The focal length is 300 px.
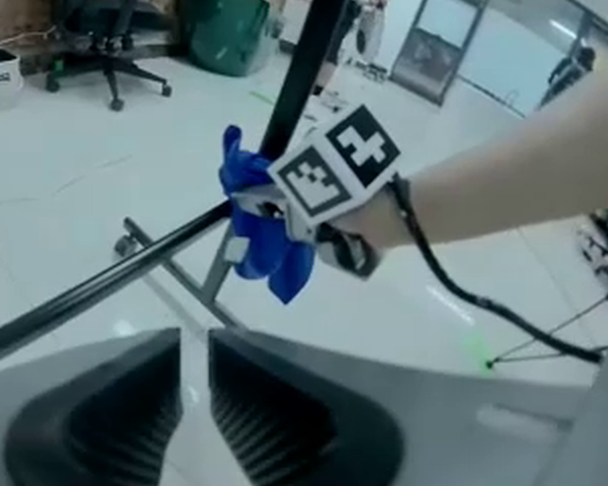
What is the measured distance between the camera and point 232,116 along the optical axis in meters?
1.533

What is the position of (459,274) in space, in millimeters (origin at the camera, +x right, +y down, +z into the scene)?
(688, 148, 1426)

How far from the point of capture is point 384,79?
460.4cm

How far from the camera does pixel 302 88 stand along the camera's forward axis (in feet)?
1.095

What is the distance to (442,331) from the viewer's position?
1058 mm

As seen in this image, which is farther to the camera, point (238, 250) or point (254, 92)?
point (254, 92)

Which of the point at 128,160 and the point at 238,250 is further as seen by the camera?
the point at 128,160

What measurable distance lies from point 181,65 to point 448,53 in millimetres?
4488

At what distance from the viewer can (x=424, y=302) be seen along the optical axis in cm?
111.7

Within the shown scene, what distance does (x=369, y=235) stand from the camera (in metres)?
0.302

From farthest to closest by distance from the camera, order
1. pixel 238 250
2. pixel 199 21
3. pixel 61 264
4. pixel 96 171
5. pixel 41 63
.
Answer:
pixel 199 21, pixel 41 63, pixel 96 171, pixel 61 264, pixel 238 250

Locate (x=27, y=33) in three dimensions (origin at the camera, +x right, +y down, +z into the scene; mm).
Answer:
(-1278, -1033, 847)

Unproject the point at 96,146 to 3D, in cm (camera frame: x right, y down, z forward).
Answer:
(-72.9, -34.0, 88.5)

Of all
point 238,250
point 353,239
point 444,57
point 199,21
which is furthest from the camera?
point 444,57

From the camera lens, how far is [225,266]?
563mm

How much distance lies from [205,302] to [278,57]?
11.001 ft

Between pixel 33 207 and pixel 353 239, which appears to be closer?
pixel 353 239

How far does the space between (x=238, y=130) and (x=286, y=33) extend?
3.788 meters

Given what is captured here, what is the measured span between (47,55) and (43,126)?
0.693 metres

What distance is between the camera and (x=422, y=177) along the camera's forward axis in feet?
0.869

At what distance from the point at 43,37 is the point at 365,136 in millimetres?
1776

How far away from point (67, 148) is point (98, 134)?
16.4 cm

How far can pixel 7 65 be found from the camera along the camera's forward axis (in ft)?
2.160
